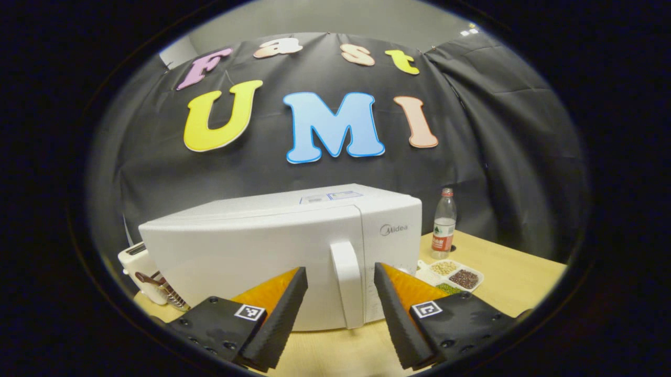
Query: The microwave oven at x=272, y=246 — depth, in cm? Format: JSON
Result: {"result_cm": 14.7}
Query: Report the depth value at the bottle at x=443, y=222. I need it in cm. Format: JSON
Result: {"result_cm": 37.3}
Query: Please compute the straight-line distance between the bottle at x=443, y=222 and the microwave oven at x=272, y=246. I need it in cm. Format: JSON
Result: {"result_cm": 41.3}
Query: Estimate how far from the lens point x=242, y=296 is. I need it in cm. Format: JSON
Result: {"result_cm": 8.3}
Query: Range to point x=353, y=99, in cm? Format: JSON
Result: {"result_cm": 57.0}
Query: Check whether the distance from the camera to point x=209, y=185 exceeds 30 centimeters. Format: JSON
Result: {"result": true}
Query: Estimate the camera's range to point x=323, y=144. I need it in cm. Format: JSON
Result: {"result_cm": 55.7}
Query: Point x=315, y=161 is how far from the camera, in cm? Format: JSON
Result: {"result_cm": 55.5}
